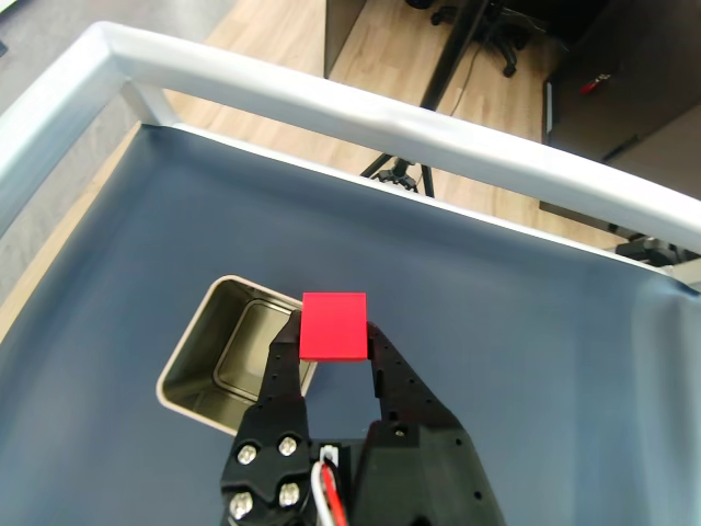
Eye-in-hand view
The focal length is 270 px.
- Quick one: depth of the spot at <371, 334>? No need to be exact.
- Around 13 cm
- Where in the image do you see the container, and how far from the camera (in centimeters)?
- <209, 355>, 21 cm
- Which is the closer of the two, the spot at <441, 462> or the red cube?
- The spot at <441, 462>
